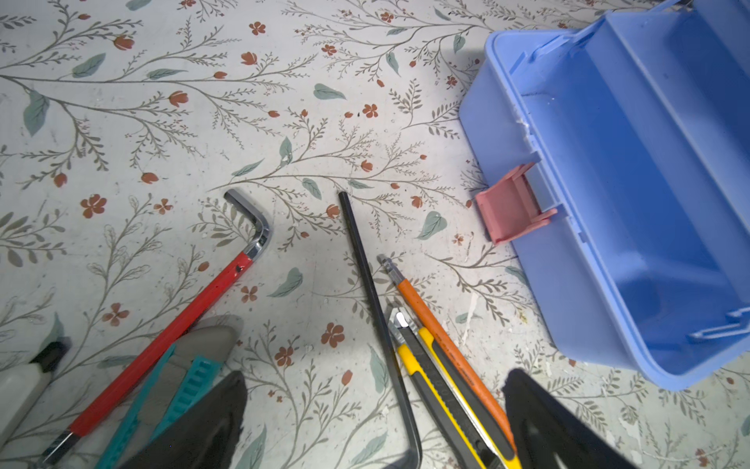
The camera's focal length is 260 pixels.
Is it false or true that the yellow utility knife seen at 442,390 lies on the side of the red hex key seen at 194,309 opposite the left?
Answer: true
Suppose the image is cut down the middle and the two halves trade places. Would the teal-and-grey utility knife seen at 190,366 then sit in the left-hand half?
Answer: no
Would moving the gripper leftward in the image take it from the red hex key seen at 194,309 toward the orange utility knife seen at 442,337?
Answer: no
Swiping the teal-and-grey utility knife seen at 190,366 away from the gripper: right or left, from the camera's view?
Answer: left
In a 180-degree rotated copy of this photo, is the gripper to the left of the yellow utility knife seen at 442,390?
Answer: no
